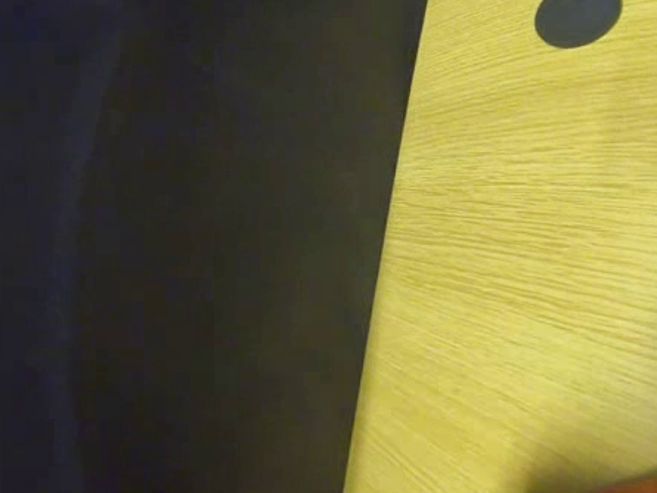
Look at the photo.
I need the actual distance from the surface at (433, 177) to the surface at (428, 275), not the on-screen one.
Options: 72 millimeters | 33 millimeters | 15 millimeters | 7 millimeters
72 millimeters
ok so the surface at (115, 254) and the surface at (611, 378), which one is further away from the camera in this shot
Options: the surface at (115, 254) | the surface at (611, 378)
the surface at (115, 254)
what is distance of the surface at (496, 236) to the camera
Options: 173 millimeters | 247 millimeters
247 millimeters
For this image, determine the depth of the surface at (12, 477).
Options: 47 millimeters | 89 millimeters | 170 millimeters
170 millimeters
